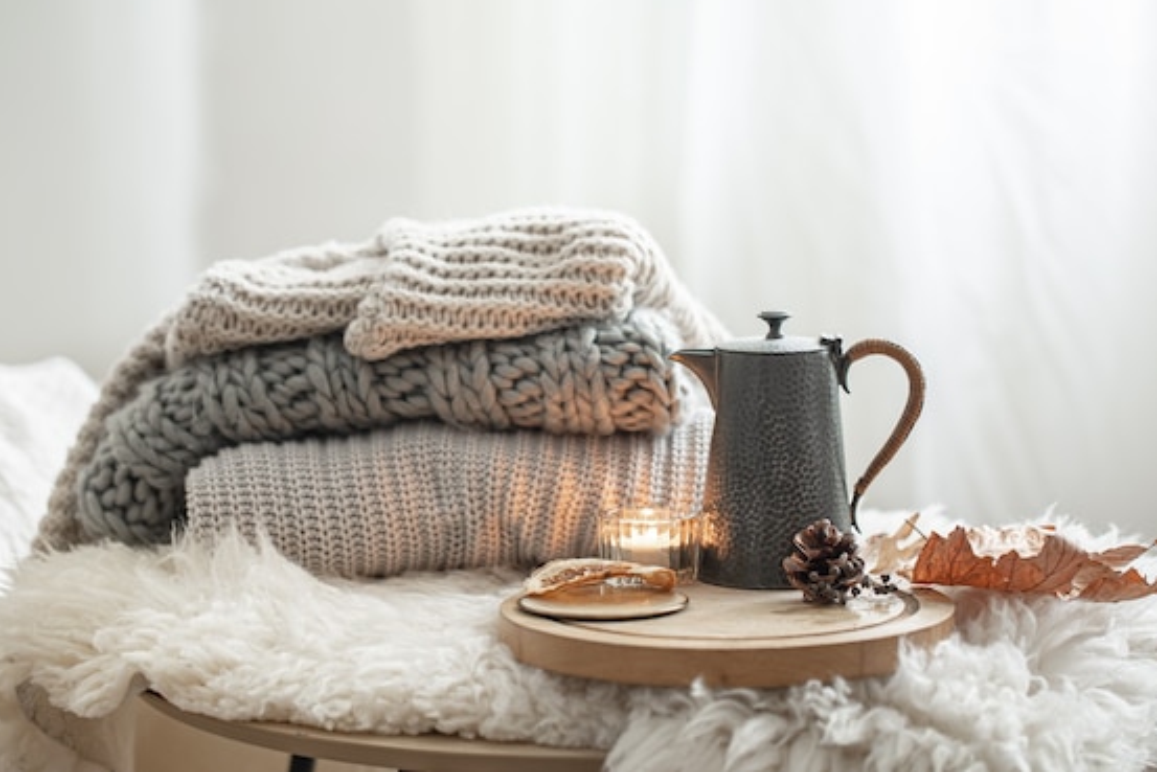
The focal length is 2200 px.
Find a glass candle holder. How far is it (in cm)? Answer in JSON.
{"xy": [651, 538], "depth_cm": 165.2}
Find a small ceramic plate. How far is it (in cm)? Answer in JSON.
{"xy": [605, 605], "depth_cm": 152.6}
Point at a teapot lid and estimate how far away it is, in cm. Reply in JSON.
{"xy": [775, 339], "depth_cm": 163.5}
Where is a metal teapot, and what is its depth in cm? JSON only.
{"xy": [781, 446], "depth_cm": 161.1}
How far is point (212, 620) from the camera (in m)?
1.584
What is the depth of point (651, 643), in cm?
144.0
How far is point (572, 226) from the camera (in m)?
1.773
